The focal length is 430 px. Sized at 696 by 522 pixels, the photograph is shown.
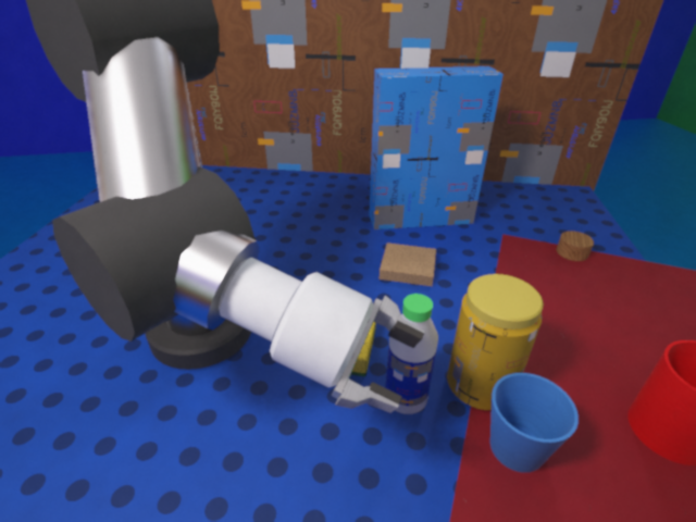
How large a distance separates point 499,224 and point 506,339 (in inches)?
18.83

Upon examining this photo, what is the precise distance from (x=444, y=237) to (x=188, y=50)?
0.569 meters

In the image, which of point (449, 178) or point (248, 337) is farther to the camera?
point (449, 178)

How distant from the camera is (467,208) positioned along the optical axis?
0.852 metres

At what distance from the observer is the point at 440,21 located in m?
0.861

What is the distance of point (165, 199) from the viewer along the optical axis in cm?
33.5

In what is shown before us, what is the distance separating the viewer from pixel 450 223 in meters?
0.868

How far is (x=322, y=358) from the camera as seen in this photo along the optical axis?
32.2 centimetres

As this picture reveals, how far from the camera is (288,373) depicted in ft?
1.843

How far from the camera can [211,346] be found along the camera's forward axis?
554mm

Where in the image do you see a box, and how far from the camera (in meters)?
[430,144], 0.765 meters

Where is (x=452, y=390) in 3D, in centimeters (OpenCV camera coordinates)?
(12.8, 15.9, 53.1)

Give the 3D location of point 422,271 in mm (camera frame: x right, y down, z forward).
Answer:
(122, 17, 709)

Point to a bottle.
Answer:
(415, 361)

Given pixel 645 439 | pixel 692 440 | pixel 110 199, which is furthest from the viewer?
pixel 645 439

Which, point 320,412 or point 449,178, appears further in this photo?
point 449,178

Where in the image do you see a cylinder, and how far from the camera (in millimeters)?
(574, 246), 756 millimeters

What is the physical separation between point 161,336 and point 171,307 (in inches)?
10.28

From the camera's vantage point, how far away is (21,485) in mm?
442

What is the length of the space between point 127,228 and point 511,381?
1.310ft
